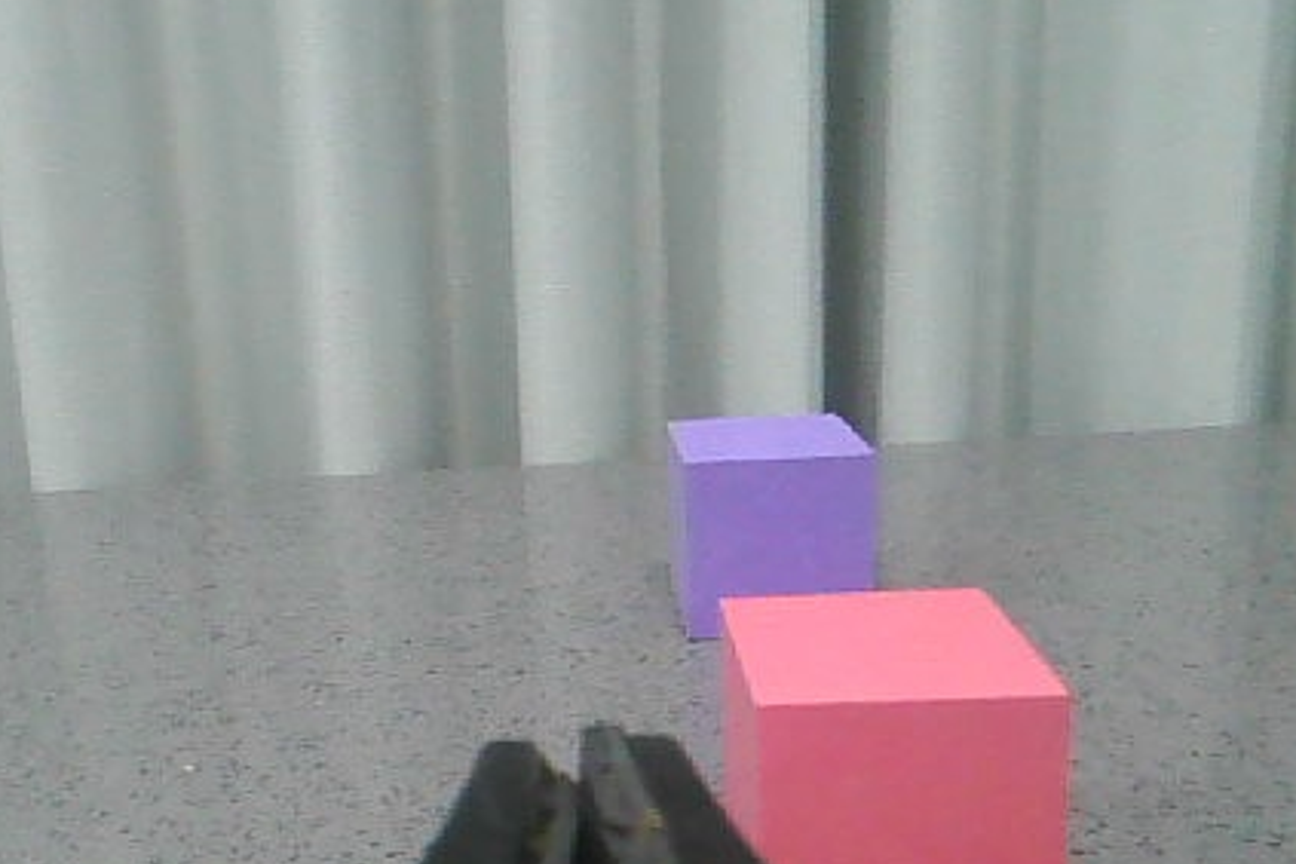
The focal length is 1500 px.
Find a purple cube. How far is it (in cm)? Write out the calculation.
Position in the image: (770, 488)
Opposite edges: (671, 528), (873, 524)
Span in pixels = sqrt((873 - 671)^2 + (528 - 524)^2) = 202 px
True span ≈ 6.4 cm
Depth = focal length * true span / span in pixels = 1500 * 6.4 / 202 = 47.5 cm
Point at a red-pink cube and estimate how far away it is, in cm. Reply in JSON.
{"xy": [899, 724], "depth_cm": 28.6}
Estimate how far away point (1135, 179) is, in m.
0.721
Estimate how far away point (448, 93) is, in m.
0.708
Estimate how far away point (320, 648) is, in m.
0.499
